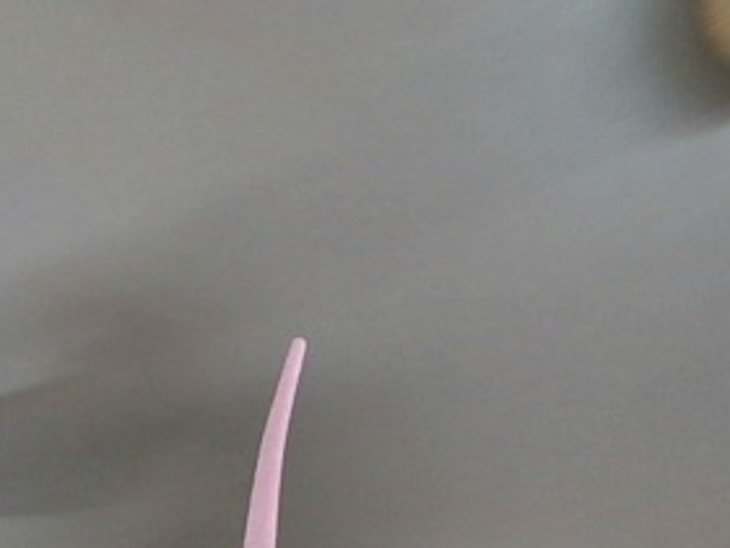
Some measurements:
How far is pixel (250, 279) from me, looking through this camera? Looking through the camera, pixel (250, 279) is about 0.566 m away.
How far is pixel (429, 32) from me, looking through this camera? Looking through the camera, pixel (429, 32) is about 0.551 m away.
How far is pixel (687, 460) from me, looking through this camera? Looking through the camera, pixel (687, 460) is about 0.551 m away.
How far is pixel (29, 170) from me, looking through this camera? Looking through the camera, pixel (29, 170) is about 0.574 m away.
